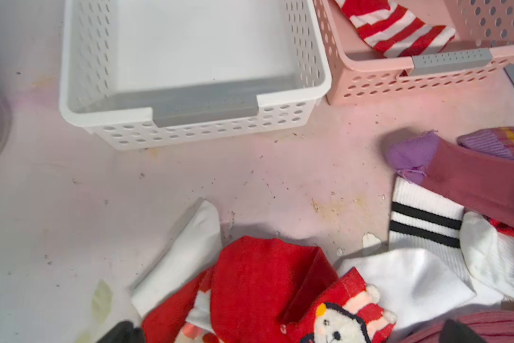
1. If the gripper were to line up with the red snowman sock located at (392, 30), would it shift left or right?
Right.
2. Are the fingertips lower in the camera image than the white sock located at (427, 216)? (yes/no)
Yes.
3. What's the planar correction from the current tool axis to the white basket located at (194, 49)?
0.111 m to the left and 0.015 m up.
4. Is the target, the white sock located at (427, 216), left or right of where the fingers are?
Right.
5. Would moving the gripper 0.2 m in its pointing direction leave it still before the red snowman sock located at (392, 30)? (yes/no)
Yes.
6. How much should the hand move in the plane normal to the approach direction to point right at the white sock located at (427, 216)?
0.137 m to the right and 0.119 m down.
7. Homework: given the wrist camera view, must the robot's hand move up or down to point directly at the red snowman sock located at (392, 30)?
Up.
